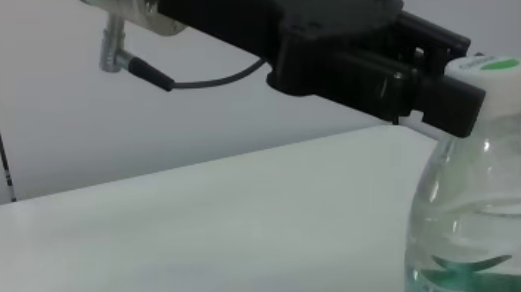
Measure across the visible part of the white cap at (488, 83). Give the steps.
Actual span ≈ 2.6 cm
Opposite edges: (488, 56), (488, 118)
Span in pixels = 118 - 56 = 62 px
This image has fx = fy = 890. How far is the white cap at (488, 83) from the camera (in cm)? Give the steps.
Distance = focal length * actual span / span in pixels = 890 * 2.6 / 62 = 37.3 cm
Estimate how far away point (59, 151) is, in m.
0.87
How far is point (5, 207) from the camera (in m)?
0.83
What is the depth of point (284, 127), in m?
0.93
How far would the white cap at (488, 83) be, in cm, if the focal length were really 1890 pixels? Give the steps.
Distance = focal length * actual span / span in pixels = 1890 * 2.6 / 62 = 79.3 cm
